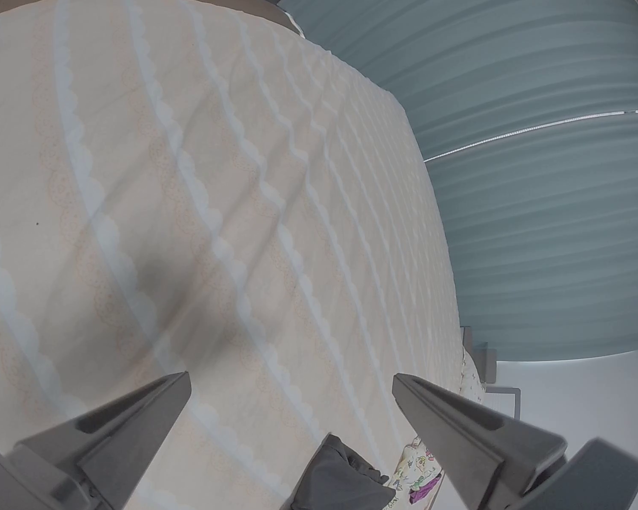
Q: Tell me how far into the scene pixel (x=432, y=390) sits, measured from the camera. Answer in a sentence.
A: Measured from the camera, pixel (x=432, y=390) is 68 millimeters away.
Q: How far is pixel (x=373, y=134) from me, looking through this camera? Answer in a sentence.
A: Pixel (x=373, y=134) appears at a camera distance of 509 millimeters.
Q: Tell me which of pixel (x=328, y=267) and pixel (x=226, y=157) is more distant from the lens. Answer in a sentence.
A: Ranking pixel (x=328, y=267) and pixel (x=226, y=157) by depth, the farther comes out as pixel (x=328, y=267).
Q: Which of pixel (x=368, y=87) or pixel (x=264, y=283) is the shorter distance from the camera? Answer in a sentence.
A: Of pixel (x=368, y=87) and pixel (x=264, y=283), the one in front from the camera's view is pixel (x=264, y=283).
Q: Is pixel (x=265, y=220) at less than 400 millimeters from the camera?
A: Yes.
